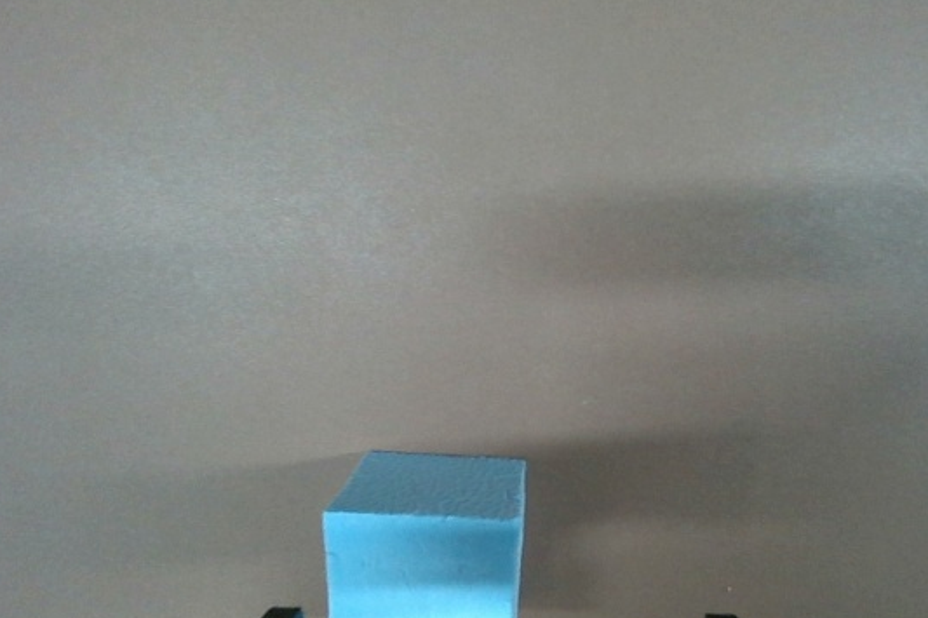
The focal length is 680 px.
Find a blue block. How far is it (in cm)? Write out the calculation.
Location: (420, 584)
Endpoints: (326, 572), (519, 579)
Size in the image = sqrt((519 - 326)**2 + (579 - 572)**2) = 193 px
Physical size ~ 5.6 cm
Depth = focal length * physical size / size in the image = 680 * 5.6 / 193 = 19.7 cm
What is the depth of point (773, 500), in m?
0.25
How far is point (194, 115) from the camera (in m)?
0.22
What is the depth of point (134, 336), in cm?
23.5
